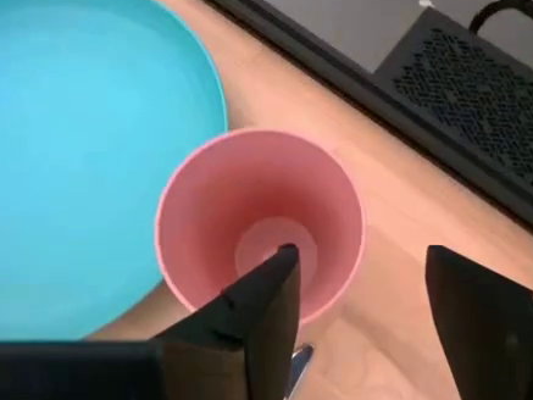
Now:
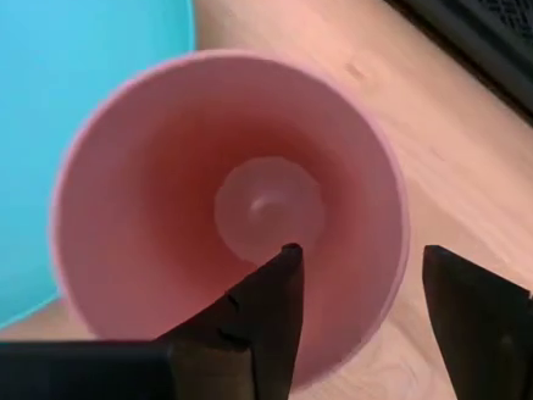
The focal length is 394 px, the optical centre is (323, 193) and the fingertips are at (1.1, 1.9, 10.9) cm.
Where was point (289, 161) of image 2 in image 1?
[290, 219]
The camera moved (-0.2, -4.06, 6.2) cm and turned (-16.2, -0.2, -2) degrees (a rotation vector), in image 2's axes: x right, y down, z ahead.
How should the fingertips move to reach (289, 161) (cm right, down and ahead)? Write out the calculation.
In image 1: (290, 219)
Lens distortion: small
Without the rotation = (290, 219) rotated by (16.2, 0.2, 2) degrees = (292, 105)
Disparity in y = 105 - 161 = -56 px
Pixels from centre = 105 - 193 = -88 px
Depth = (focal length · move down - pixels from centre · move ahead) / disparity = (394 · (-4.06) - (-88) · 6.2) / (-56) = (-1599.64 - (-545.6)) / (-56) = -1054.04 / (-56) = 18.8 cm
Right of the camera = (x - centre x) · depth / focal length = (289 - 323) · 18.8 / 394 = -1.6 cm
Down from the camera = (y - centre y) · depth / focal length = (161 - 193) · 18.8 / 394 = -1.5 cm
From the fingertips = (right, down, depth) - fingertips = (-1.6, -1.5, 18.8) - (1.1, 1.9, 10.9) = (-2.7, -3.4, 7.9) cm
Would closing now pinch that exact spot? no
